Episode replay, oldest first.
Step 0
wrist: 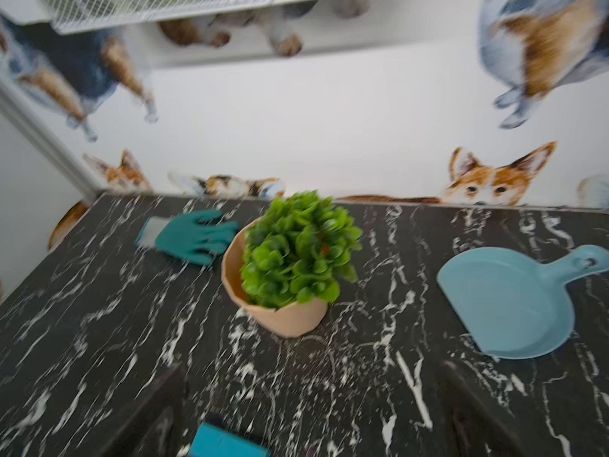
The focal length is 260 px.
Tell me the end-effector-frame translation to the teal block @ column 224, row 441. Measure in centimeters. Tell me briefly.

Move the gripper 10.6 cm left, 24.9 cm down and 10.1 cm forward.

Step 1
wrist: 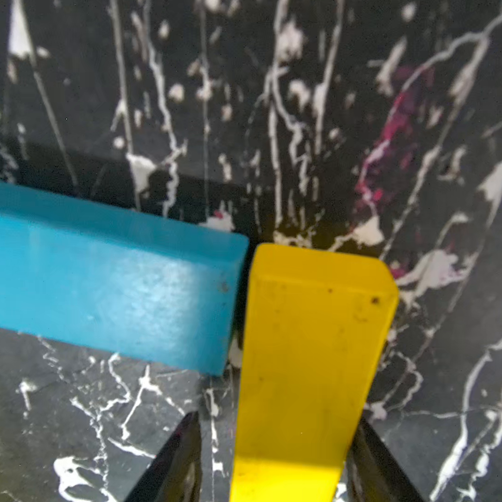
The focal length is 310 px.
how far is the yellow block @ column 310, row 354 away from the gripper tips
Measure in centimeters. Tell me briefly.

It measures 4.2 cm.

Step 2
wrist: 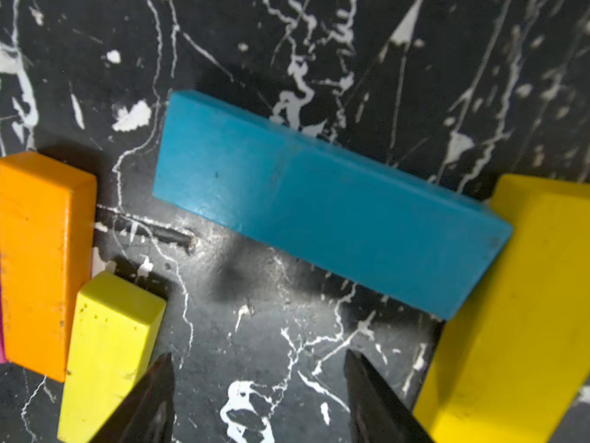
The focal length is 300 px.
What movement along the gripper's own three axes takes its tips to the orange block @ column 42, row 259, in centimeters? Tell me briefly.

Approximately 7.9 cm left, 2.2 cm up and 2.2 cm forward.

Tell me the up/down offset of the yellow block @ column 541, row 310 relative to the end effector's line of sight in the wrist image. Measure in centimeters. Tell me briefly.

Roughly 3.1 cm up.

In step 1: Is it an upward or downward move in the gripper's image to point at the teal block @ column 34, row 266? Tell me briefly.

Up, in the camera frame.

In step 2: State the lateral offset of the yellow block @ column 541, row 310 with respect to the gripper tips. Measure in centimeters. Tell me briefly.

Estimate: 6.9 cm right.

